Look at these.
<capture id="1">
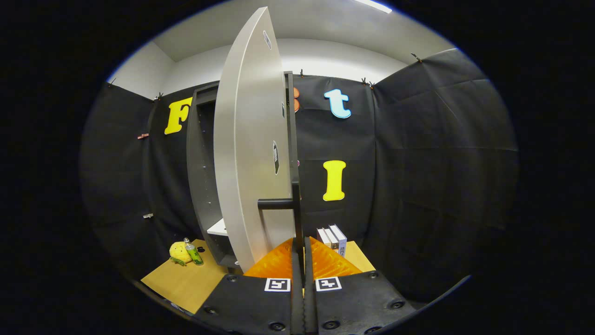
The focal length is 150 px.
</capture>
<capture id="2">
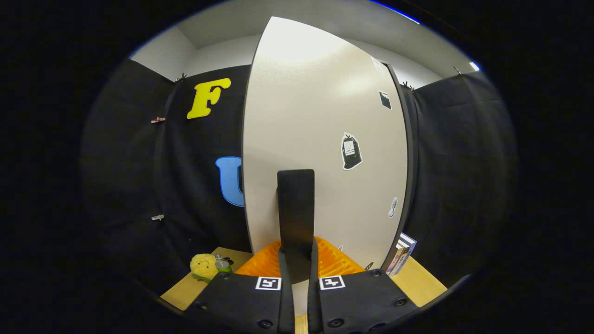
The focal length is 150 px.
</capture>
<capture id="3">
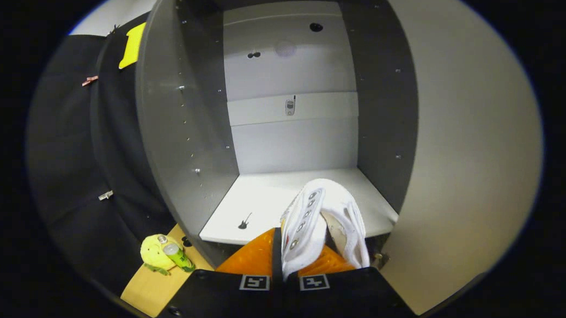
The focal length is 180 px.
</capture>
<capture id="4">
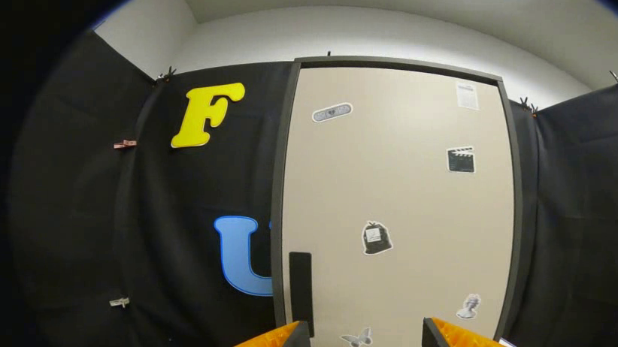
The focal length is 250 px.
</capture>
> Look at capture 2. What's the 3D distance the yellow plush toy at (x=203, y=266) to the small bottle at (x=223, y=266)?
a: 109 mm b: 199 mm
a
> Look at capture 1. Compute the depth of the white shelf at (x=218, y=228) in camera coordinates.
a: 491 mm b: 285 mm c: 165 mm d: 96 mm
a
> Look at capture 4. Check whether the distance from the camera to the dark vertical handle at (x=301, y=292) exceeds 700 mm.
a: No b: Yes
a
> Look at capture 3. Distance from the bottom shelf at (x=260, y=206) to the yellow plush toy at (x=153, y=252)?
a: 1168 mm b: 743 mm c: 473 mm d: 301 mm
c
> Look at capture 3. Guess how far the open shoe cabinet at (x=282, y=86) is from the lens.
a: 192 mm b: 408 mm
b
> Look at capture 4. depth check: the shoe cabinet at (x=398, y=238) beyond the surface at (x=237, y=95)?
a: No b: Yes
a
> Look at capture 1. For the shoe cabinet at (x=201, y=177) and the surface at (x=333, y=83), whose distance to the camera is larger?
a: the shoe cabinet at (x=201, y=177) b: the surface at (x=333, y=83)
b
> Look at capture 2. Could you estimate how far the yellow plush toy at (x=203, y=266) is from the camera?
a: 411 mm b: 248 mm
a
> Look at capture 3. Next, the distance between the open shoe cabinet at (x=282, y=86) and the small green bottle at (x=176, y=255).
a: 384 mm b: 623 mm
b
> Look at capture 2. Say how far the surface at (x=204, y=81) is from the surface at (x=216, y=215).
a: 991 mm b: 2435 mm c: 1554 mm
a
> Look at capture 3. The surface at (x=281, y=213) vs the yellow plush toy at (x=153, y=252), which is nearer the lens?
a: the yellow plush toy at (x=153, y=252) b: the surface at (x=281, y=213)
b
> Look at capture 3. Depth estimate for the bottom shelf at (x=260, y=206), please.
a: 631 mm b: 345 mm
b
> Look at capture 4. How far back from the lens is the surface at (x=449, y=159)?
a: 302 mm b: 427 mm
a
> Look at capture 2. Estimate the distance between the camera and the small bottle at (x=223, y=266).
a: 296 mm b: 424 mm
b
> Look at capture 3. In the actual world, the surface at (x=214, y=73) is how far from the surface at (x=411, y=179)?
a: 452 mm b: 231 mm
a
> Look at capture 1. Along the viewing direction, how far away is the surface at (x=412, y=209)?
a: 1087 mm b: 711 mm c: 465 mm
b
